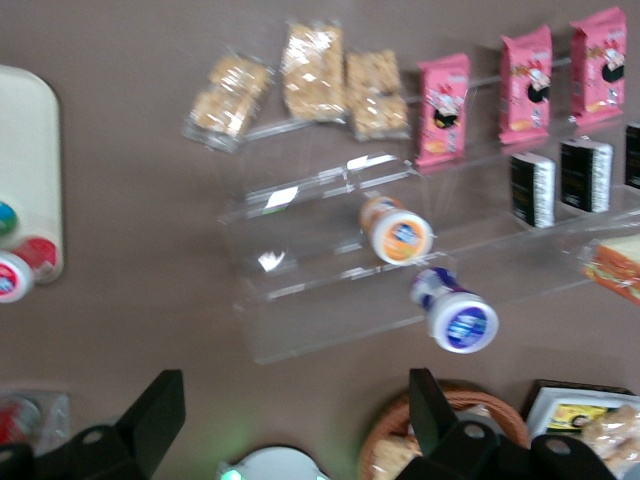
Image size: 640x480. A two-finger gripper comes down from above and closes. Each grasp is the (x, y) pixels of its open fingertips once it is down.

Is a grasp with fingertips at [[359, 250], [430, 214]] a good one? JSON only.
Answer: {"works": true}

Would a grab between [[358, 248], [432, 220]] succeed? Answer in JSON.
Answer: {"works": true}

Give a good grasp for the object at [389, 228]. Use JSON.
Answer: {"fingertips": [[367, 255], [423, 206]]}

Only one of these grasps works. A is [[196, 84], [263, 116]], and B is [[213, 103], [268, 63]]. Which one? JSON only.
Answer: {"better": "A", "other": "finger_hits_object"}

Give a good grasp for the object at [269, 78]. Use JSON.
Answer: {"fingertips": [[198, 81], [262, 118]]}

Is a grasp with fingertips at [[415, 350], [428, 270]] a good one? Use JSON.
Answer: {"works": false, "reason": "slips"}

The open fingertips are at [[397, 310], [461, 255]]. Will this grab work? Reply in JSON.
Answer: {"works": false, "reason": "slips"}

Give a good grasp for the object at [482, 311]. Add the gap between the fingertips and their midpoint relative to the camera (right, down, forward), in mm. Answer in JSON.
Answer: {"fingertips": [[420, 336], [485, 286]], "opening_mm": 79, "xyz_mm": [124, 69, 374]}

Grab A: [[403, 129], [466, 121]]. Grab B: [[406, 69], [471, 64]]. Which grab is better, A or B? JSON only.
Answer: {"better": "A", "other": "off_balance"}

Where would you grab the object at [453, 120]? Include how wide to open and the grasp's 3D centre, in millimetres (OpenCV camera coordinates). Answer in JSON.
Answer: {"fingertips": [[401, 125], [467, 119]], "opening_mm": 85, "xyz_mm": [137, -147, 478]}

